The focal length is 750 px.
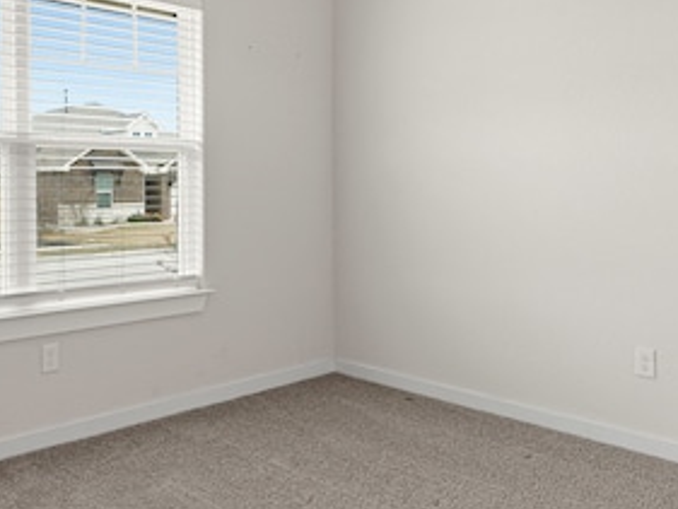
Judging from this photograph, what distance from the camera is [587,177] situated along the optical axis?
3380 millimetres

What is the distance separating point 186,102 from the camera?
3.58 meters

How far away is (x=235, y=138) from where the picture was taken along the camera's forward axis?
12.4ft

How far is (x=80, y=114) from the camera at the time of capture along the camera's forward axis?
315 centimetres

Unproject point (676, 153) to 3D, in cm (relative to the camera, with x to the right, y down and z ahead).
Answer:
(134, -42, 312)

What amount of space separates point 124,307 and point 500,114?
6.55 ft

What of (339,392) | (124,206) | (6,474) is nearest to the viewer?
(6,474)

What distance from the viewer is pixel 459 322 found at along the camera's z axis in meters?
3.90

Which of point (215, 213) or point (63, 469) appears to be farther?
point (215, 213)

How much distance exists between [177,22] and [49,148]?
3.07ft

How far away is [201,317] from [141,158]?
2.77ft

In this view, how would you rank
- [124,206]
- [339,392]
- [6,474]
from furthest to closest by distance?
[339,392], [124,206], [6,474]

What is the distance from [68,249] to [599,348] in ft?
7.70

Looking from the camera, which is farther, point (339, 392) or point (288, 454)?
point (339, 392)

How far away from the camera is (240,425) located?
3.49 metres

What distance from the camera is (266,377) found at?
406cm

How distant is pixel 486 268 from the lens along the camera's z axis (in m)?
3.77

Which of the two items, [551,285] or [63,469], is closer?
[63,469]

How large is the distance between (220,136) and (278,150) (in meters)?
0.40

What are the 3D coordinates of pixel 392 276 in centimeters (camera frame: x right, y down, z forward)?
(27, 11, 416)

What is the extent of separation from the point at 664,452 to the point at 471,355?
0.94 meters

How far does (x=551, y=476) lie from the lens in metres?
3.04

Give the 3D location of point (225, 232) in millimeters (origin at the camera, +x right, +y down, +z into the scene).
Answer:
(-587, -118, 3781)
